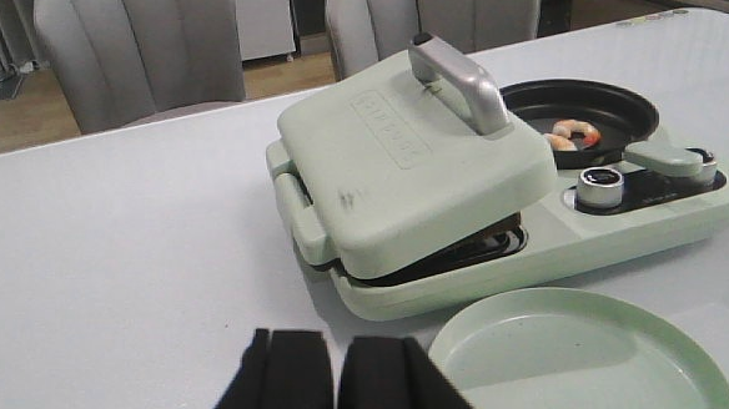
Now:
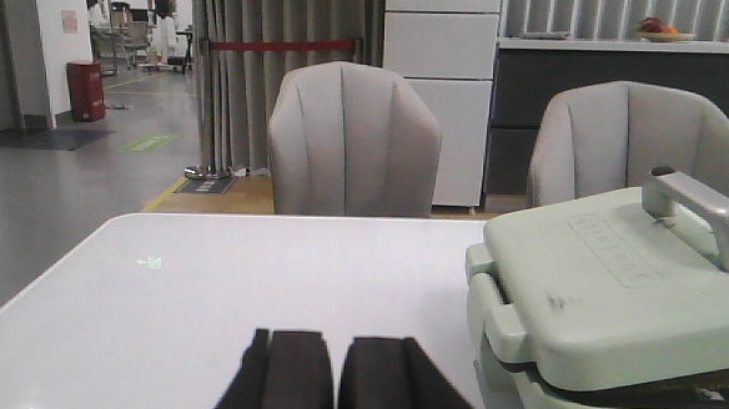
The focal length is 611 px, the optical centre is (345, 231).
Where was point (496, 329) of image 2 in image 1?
[300, 236]
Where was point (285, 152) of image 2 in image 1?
[63, 48]
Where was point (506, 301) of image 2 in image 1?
[308, 200]
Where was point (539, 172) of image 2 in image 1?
[336, 22]
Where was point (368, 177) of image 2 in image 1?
[168, 55]
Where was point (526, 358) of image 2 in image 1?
[330, 257]
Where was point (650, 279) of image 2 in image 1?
[423, 156]
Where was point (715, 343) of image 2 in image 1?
[478, 207]
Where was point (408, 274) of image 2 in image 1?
[222, 176]
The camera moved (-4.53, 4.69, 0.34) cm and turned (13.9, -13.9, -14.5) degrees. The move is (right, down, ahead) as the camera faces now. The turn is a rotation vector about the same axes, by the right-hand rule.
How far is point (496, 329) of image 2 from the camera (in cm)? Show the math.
Match in image 1: (300, 236)
Lens distortion: small
With the camera's turn undone = (300, 236) rotated by (-13.9, 13.9, 14.5) degrees = (430, 395)
Shift in x = 430 - 496 = -66 px
Pixels from centre = 430 - 345 = 85 px
Depth = (focal length * move right - pixels from centre * move ahead) / shift = (611 * (-4.53) - 85 * 0.34) / (-66) = (-2767.83 - 28.9) / (-66) = -2796.73 / (-66) = 42.4 cm
